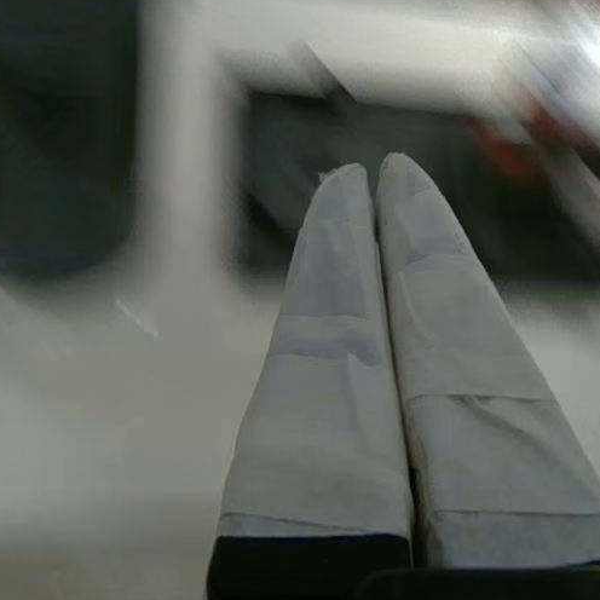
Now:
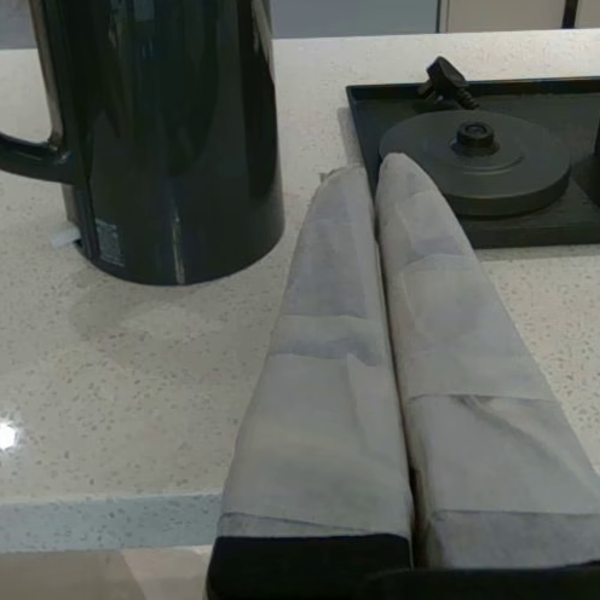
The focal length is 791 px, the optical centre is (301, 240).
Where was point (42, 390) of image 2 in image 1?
out of view
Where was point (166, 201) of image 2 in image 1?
[42, 246]
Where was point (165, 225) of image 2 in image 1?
[39, 262]
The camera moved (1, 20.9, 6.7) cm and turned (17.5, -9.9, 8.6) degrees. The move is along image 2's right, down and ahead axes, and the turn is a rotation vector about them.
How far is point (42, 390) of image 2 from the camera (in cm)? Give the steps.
Match in image 1: out of view, so can't triangulate
Depth by eye ≈ 41.6 cm
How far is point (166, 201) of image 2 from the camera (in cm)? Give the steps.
Match in image 1: (42, 246)
Lens distortion: small
Corrected for the turn = (42, 246) rotated by (-17.5, 9.9, -8.6) degrees = (199, 520)
Disparity in y = 520 − 201 = 319 px
Pixels from centre = 520 − 240 = 280 px
Depth = (focal length × move down − pixels from centre × move ahead) ÷ disparity = (791 × 20.9 − 280 × 6.7) ÷ 319 = (16531.9 − 1876) ÷ 319 = 14655.9 ÷ 319 = 45.9 cm
